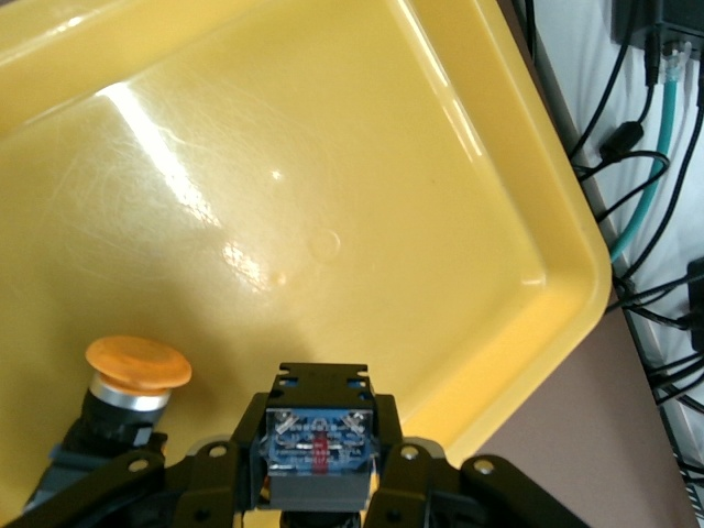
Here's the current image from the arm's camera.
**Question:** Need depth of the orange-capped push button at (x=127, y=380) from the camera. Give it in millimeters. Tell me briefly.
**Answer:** Approximately 160 millimetres.

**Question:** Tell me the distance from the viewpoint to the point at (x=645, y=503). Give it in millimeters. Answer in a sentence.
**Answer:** I'd say 339 millimetres.

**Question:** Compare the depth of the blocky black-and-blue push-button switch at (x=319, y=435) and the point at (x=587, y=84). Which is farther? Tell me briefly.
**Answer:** The point at (x=587, y=84), by depth.

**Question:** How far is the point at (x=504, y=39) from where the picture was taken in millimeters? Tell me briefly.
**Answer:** Somewhere near 211 millimetres.

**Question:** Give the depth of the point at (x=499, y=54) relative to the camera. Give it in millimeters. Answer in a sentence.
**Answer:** That's 212 millimetres.

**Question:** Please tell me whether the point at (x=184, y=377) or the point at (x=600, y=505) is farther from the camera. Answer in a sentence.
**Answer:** I think the point at (x=600, y=505).

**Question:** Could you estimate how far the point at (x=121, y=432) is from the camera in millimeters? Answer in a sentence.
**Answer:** I'd estimate 161 millimetres.

